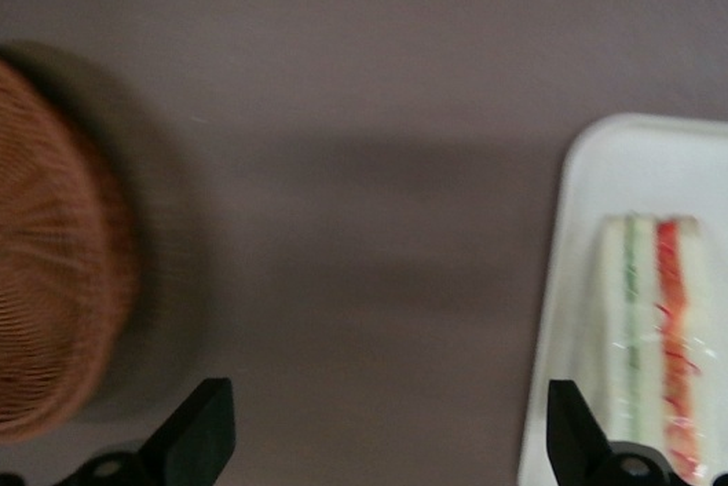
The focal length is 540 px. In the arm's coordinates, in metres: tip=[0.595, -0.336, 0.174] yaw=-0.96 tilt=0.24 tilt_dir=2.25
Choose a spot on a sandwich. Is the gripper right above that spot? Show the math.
Sandwich: at (657, 349)
Spot straight below the gripper: (478, 251)
Error right in the picture: about 0.096 m
Error up in the picture: about -0.030 m
Picture right, in the arm's axes = (cos(yaw), sin(yaw)) = (cos(-0.96), sin(-0.96)) = (0.574, -0.819)
Picture up, in the arm's axes = (-sin(yaw), cos(yaw)) = (0.819, 0.574)
Move = error right * picture right + error up * picture up = 0.096 * (0.574, -0.819) + (-0.030) * (0.819, 0.574) = (0.031, -0.096) m
Target = tip + move = (0.595, -0.336) + (0.031, -0.096) = (0.626, -0.432) m
Distance to move = sqrt(0.031^2 + (-0.096)^2) = 0.101 m
Lined up (within 0.02 m)? 0.101 >= 0.02, so no
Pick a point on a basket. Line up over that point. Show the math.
Basket: at (47, 293)
Spot straight below the gripper: (478, 251)
Error right in the picture: about -0.319 m
Error up in the picture: about -0.043 m
Picture right, in the arm's axes = (cos(yaw), sin(yaw)) = (cos(-0.96), sin(-0.96)) = (0.574, -0.819)
Picture up, in the arm's axes = (-sin(yaw), cos(yaw)) = (0.819, 0.574)
Move = error right * picture right + error up * picture up = -0.319 * (0.574, -0.819) + (-0.043) * (0.819, 0.574) = (-0.218, 0.237) m
Target = tip + move = (0.595, -0.336) + (-0.218, 0.237) = (0.377, -0.099) m
Distance to move = sqrt((-0.218)^2 + 0.237^2) = 0.322 m
Lined up before the move (within 0.02 m)? 0.322 >= 0.02, so no
